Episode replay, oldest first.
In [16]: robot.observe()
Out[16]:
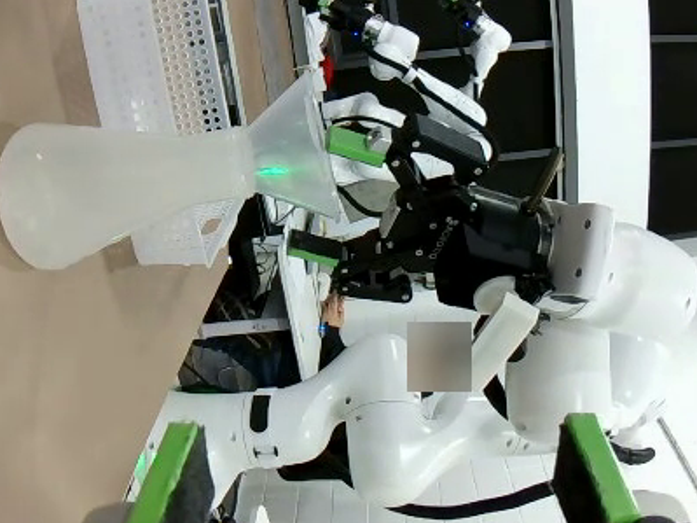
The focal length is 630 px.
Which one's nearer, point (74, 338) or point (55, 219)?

Point (55, 219) is nearer.

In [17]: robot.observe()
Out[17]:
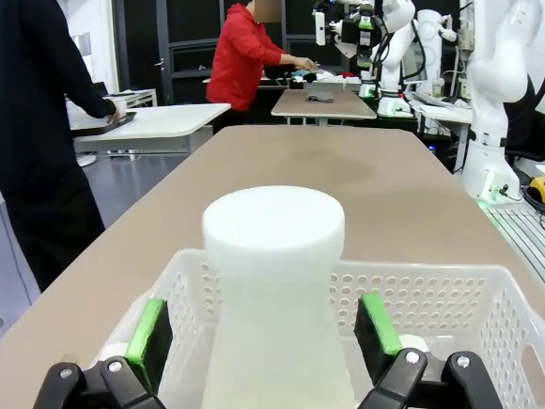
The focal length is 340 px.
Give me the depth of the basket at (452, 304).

258 mm or so.

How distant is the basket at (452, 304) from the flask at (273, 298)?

I'd say 222 mm.

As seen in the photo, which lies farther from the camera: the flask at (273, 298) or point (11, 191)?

Probably point (11, 191).

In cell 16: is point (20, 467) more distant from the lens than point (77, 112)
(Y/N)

N

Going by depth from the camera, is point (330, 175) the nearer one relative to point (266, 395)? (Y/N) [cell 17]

N

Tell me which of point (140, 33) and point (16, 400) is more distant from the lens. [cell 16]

It would be point (140, 33).

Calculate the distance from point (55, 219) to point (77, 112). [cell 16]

Looks like 164 mm.

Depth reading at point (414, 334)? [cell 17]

It's about 273 mm away.

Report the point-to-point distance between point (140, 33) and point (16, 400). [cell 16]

My estimate is 318 mm.

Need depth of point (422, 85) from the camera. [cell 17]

I'd estimate 2593 mm.

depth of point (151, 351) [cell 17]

106 mm from the camera.

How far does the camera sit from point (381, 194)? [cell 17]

Its depth is about 560 mm.

